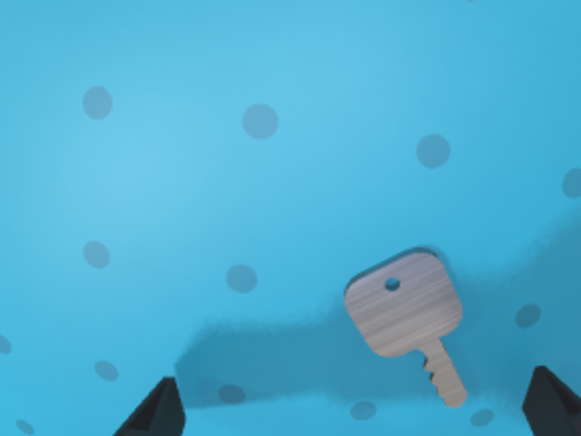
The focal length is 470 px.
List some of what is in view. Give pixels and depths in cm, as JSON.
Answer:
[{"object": "key", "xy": [409, 314], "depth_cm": 11.7}]

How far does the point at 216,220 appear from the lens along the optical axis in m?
0.11

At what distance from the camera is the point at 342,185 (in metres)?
0.11

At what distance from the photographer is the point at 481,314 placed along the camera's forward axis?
0.12 metres

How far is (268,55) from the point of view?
0.10m

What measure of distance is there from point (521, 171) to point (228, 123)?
72mm

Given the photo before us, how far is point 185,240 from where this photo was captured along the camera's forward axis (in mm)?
117

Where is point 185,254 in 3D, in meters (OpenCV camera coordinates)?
(-0.027, 0.009, 0.118)

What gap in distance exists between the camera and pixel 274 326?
0.12 meters

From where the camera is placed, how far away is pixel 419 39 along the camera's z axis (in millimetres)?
97

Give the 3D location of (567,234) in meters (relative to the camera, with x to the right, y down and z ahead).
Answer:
(0.075, 0.004, 0.110)

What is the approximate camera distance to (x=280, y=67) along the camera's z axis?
101 mm
